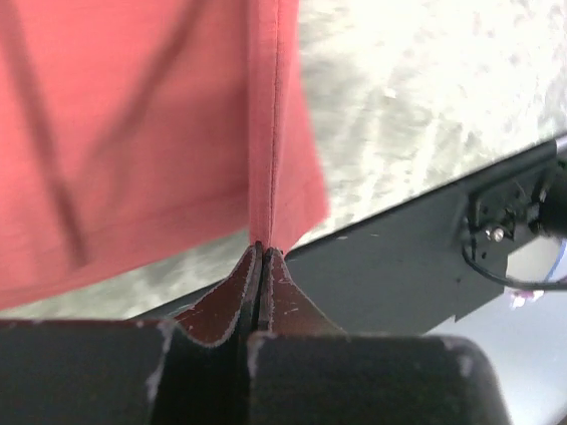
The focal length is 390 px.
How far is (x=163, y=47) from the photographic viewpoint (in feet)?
0.55

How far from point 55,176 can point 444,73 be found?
0.23 meters

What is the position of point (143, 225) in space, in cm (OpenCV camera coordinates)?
(-6.7, 0.6, 18.6)

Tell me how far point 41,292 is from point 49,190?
0.151 ft

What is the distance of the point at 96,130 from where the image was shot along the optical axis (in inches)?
6.53

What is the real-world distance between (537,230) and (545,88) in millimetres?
118

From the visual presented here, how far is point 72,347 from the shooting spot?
0.106ft

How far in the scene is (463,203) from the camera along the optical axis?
0.989 ft

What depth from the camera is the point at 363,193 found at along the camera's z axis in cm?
25.1

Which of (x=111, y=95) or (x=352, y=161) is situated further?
(x=352, y=161)

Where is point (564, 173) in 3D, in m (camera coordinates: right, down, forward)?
(0.234, -0.032, 0.325)

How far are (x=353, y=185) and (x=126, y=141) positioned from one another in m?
0.14

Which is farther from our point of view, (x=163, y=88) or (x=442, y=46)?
(x=442, y=46)

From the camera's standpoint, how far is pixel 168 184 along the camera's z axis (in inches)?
7.33

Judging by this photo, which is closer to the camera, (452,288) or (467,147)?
(467,147)

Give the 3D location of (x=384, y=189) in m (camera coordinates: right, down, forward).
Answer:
(0.067, -0.015, 0.259)

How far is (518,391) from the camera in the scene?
17.43 inches

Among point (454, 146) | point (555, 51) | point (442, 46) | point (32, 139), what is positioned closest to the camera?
point (32, 139)

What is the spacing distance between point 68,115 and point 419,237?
0.23m

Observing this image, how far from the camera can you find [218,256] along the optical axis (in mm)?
211

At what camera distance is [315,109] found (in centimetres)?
21.6

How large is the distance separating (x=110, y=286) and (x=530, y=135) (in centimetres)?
33.4

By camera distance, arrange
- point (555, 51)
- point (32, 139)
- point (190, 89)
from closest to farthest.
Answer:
point (32, 139)
point (190, 89)
point (555, 51)
